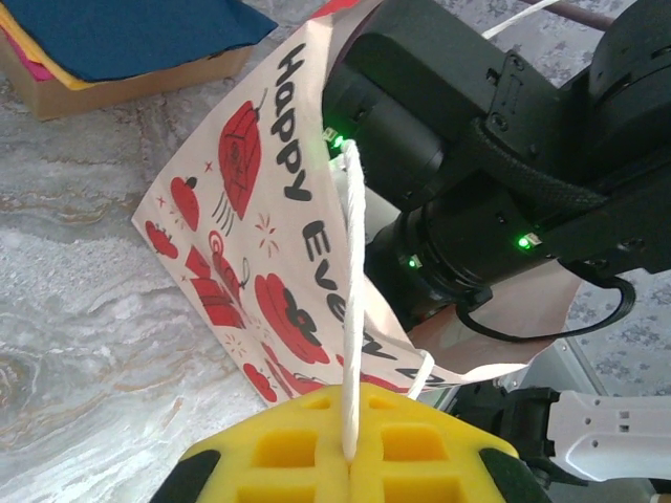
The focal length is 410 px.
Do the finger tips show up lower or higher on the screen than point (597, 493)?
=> higher
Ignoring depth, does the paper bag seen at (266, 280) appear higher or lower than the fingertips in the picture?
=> higher
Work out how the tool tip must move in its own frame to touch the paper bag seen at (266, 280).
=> 0.04 m left, 0.03 m down, 0.11 m forward
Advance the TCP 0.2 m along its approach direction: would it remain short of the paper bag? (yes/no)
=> no
